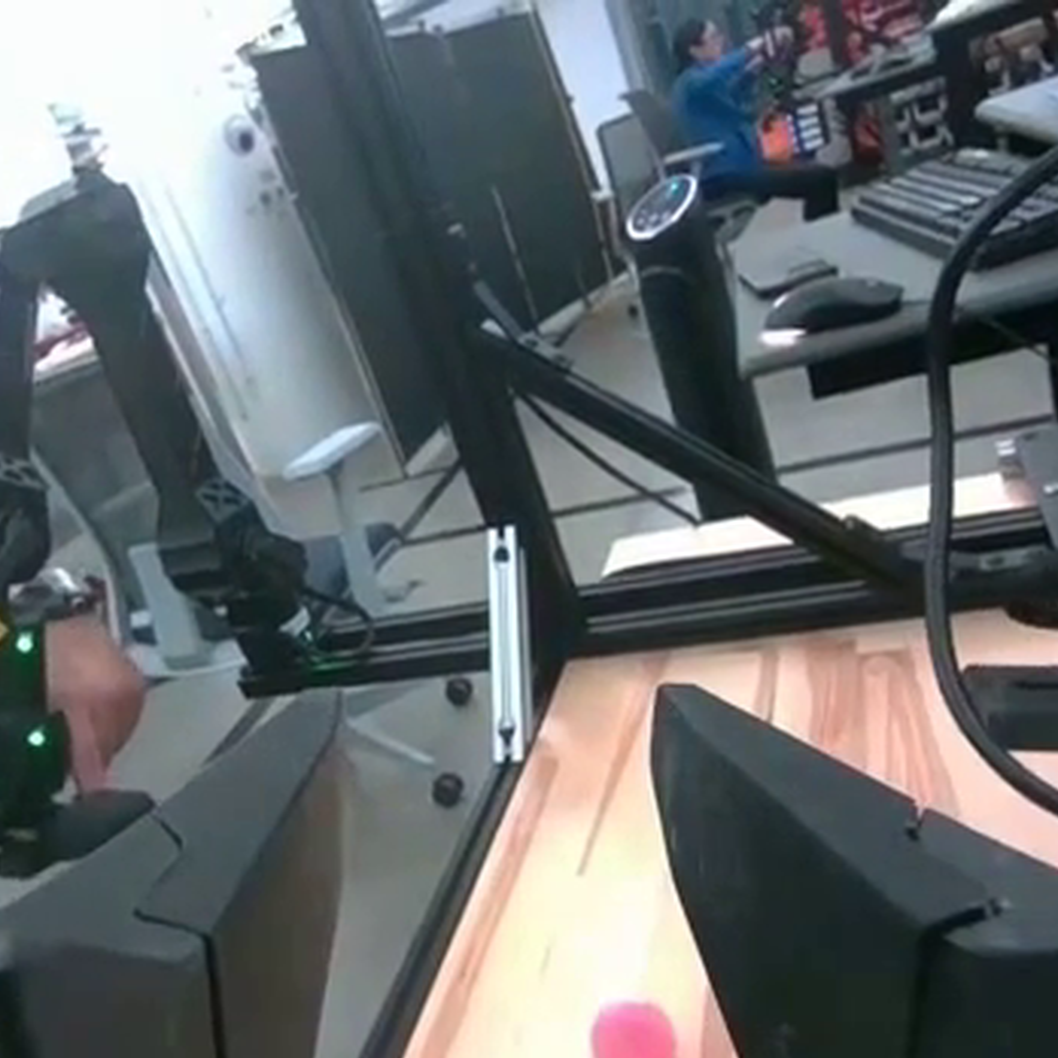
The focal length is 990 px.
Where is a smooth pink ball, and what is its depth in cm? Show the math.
Position in the image: (630, 1023)
Endpoints: (594, 1045), (673, 1045)
Span in the image = 673 − 594 = 79 px
Actual span ≈ 3.1 cm
Depth = focal length × actual span / span in the image = 990 × 3.1 / 79 = 38.8 cm
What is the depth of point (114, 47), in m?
4.07
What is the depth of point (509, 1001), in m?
0.44
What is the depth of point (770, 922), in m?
0.08
